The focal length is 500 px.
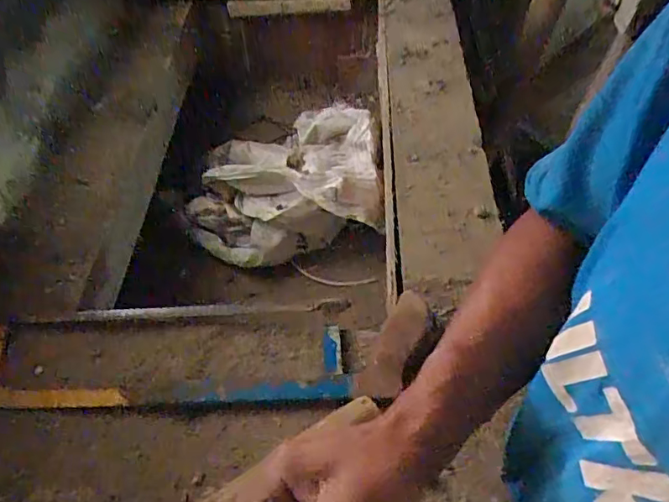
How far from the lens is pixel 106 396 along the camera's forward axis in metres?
0.458

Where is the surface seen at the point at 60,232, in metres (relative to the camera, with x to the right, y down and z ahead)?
(-0.418, -0.027, 0.742)

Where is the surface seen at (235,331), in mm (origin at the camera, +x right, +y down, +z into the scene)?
(-101, 81, 506)

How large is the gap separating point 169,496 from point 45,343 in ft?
0.675

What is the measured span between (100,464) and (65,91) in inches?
18.10

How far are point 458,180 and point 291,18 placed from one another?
448mm

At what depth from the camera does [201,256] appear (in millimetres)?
798

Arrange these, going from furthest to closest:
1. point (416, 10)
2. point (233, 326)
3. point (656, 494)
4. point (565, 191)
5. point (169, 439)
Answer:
point (416, 10)
point (233, 326)
point (169, 439)
point (565, 191)
point (656, 494)

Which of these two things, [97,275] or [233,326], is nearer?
[233,326]

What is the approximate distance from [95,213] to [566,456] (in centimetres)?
70.4

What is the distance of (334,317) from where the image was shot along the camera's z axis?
513mm

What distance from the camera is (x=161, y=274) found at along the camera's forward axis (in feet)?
2.637

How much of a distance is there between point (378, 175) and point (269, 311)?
343 millimetres

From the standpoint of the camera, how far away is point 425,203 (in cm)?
62.1

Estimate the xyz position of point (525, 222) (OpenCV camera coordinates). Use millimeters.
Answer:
(144, -21, 393)

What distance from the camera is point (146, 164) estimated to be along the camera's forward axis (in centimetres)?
72.3

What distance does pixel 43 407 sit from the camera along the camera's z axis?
1.484 ft

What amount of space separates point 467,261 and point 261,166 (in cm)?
34.5

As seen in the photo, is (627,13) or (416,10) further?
(416,10)

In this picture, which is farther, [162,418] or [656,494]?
[162,418]

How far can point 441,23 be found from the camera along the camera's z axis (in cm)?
88.5

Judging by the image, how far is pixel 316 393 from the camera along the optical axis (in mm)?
465

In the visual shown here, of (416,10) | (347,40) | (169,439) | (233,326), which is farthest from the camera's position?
(347,40)
